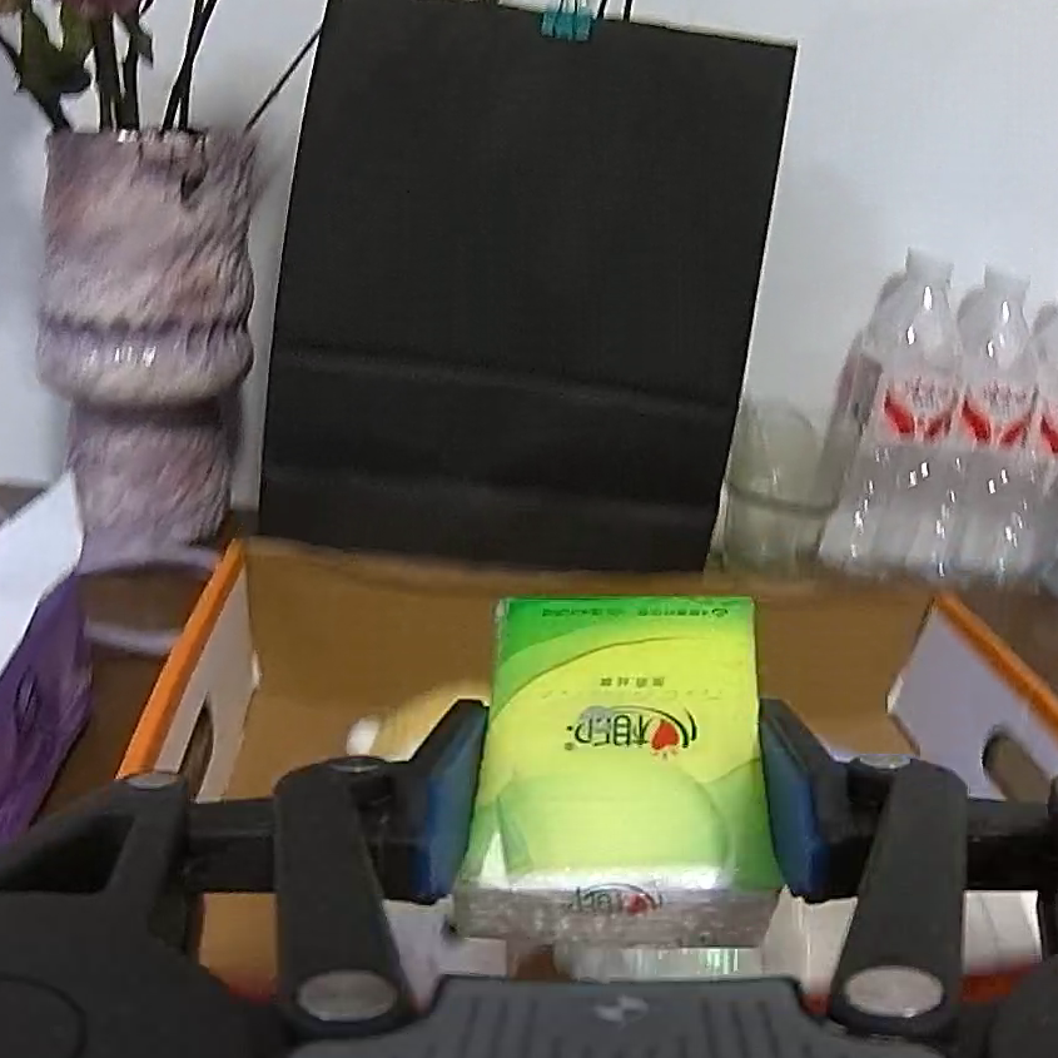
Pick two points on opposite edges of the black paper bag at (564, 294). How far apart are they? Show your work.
Real span ≈ 25.0 cm
Edges: (284, 255), (751, 321)
Span in pixels = √((751 − 284)² + (321 − 255)²) = 472 px
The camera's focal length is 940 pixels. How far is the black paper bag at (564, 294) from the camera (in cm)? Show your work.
Depth = focal length × real span / span in pixels = 940 × 25.0 / 472 = 49.8 cm
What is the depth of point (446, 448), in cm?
50.0
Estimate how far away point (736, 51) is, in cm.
44.9
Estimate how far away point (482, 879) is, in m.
0.128
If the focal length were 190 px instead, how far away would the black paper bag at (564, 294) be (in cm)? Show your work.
Depth = focal length × real span / span in pixels = 190 × 25.0 / 472 = 10.1 cm
